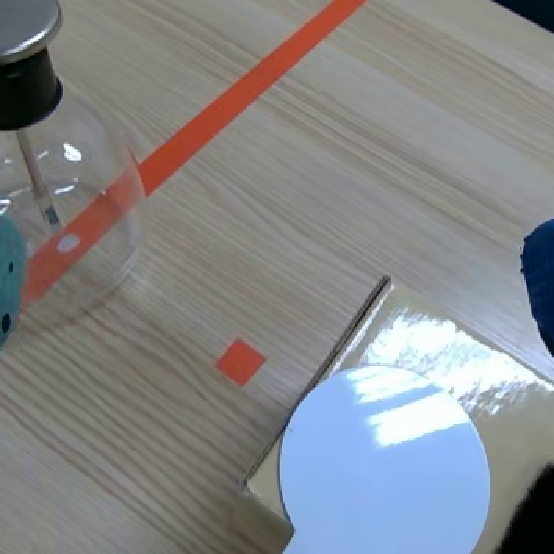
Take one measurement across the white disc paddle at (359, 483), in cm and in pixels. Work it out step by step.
True size ≈ 6.9 cm
Edges: (279, 483), (489, 483)
Size in the image = 489 - 279 = 210 px
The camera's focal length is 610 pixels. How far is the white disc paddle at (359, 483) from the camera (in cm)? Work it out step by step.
Distance from the camera = focal length * true size / size in the image = 610 * 6.9 / 210 = 20.0 cm
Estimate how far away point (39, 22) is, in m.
0.214
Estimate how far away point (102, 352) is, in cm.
30.9
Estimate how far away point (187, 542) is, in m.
0.269
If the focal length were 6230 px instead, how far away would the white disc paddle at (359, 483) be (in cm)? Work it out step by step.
Distance from the camera = focal length * true size / size in the image = 6230 * 6.9 / 210 = 204.7 cm
